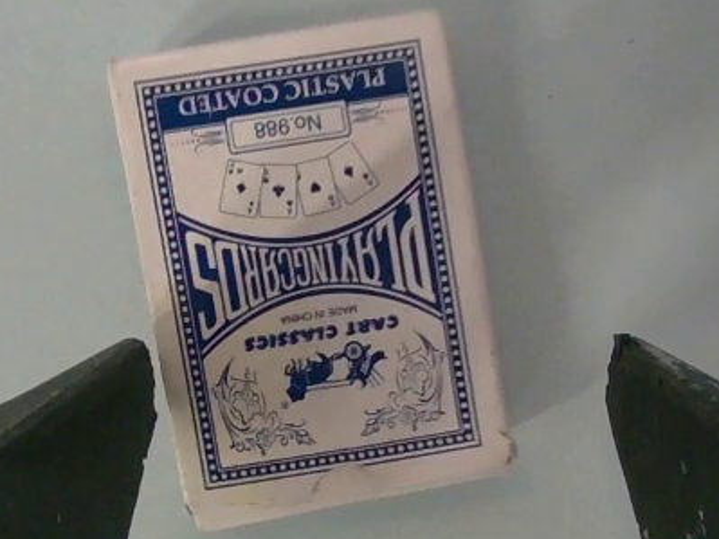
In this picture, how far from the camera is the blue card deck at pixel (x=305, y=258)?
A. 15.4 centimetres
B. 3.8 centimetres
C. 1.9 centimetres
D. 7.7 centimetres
A. 15.4 centimetres
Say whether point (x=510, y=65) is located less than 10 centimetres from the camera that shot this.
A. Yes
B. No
B. No
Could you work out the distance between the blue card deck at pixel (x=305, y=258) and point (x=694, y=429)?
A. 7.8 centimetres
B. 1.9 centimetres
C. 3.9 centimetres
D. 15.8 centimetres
A. 7.8 centimetres
